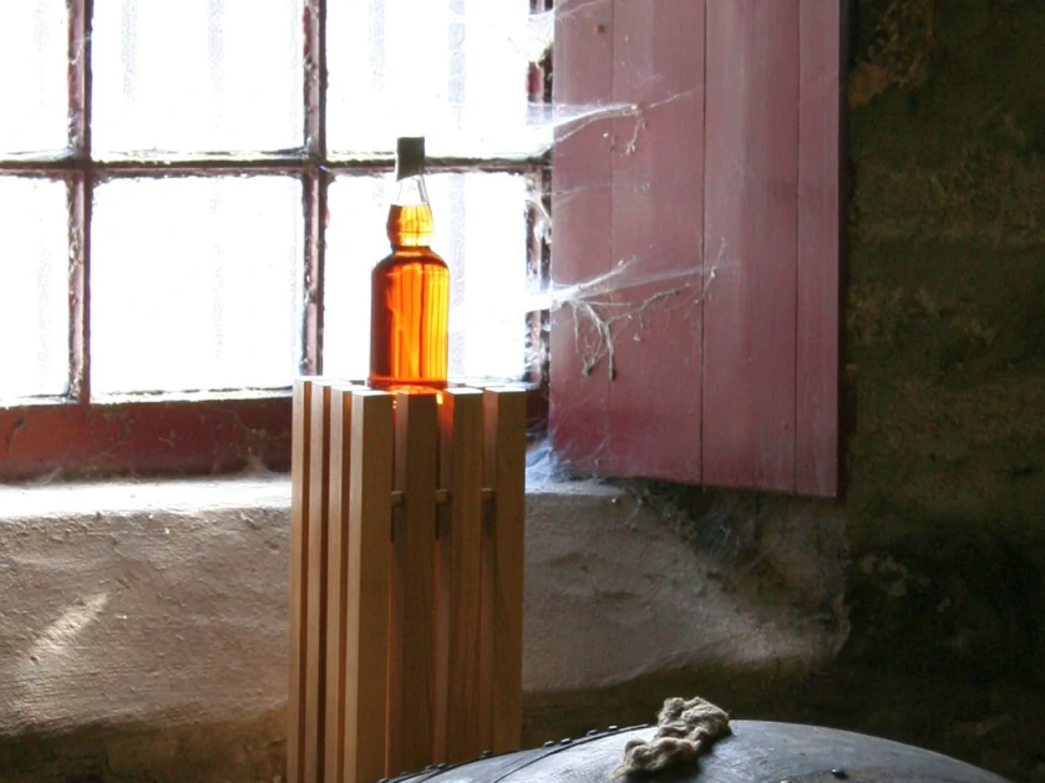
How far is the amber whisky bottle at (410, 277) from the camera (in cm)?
277.5
